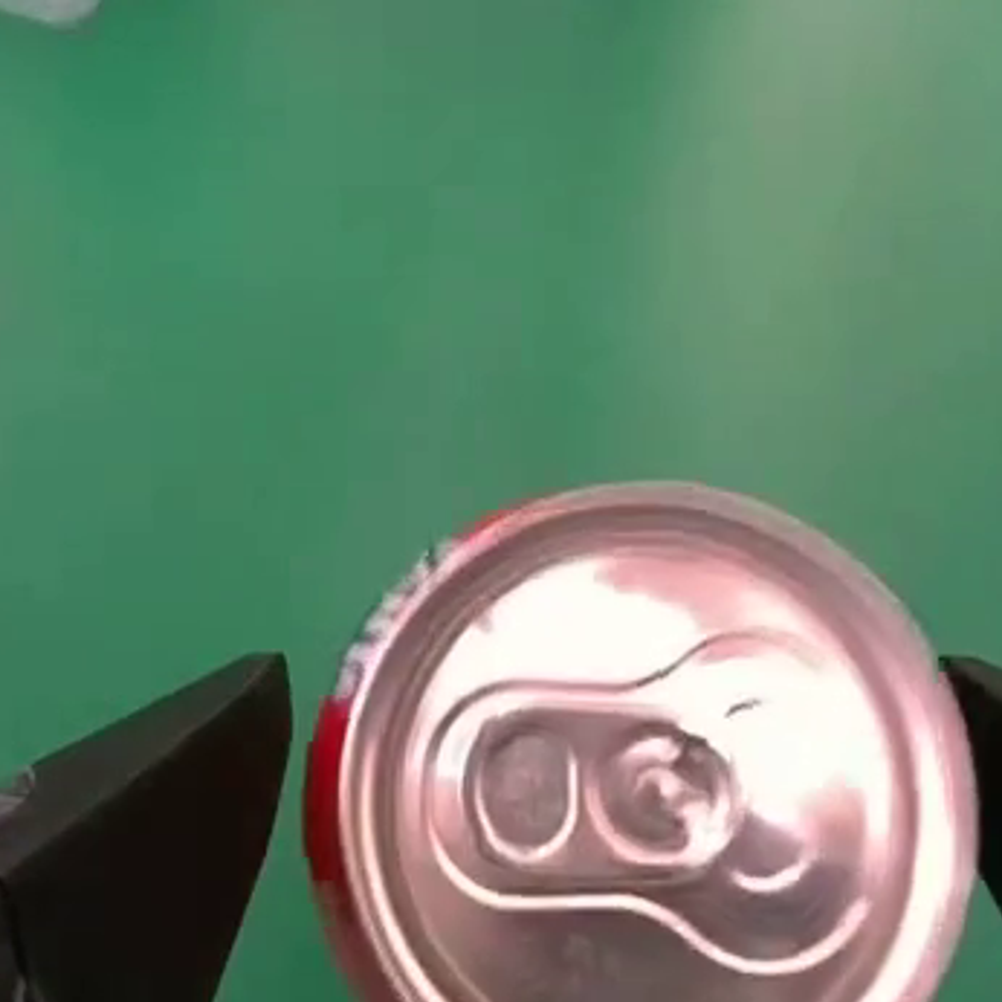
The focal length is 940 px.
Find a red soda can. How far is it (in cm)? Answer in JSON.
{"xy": [641, 806], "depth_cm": 8.3}
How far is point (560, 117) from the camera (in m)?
0.248
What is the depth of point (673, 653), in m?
0.085
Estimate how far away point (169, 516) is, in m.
0.208
